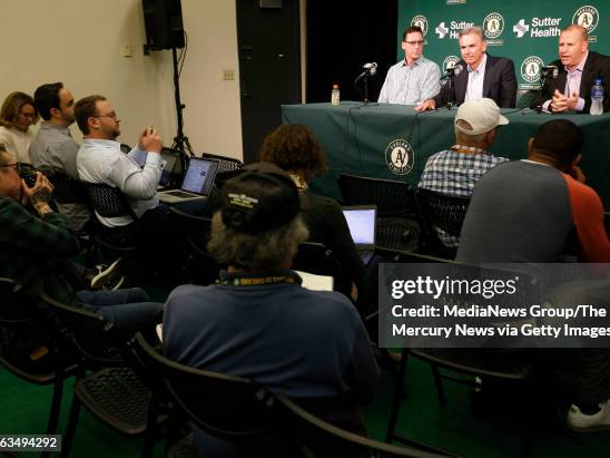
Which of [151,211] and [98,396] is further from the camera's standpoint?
[151,211]

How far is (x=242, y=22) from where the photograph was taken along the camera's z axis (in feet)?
24.3

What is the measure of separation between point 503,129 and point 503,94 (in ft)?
4.36

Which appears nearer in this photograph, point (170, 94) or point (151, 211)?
point (151, 211)

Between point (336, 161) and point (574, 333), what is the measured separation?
9.44 ft

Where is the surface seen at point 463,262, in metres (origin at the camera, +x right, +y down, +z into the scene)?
(0.60, 0.13, 2.18)

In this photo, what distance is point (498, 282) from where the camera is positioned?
2.02 m

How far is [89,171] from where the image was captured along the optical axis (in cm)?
347

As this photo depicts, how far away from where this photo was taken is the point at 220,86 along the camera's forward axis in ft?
24.4

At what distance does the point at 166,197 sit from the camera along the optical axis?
403 cm

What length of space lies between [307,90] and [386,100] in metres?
2.80

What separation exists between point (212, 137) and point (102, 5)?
2013mm

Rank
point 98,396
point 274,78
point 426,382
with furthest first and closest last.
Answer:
point 274,78 > point 426,382 > point 98,396

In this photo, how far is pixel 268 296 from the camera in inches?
51.1

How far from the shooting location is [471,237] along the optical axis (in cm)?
215

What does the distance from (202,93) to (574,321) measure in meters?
6.05

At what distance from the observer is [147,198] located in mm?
3482

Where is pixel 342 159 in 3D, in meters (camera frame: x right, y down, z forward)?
(0.31, -0.56, 4.71)

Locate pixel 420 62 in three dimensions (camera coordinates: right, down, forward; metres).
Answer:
(1.07, -1.53, 5.32)

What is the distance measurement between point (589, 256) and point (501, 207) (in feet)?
1.28

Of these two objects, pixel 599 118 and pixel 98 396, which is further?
pixel 599 118

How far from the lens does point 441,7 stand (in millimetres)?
6667

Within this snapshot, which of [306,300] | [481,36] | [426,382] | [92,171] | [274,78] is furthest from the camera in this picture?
[274,78]
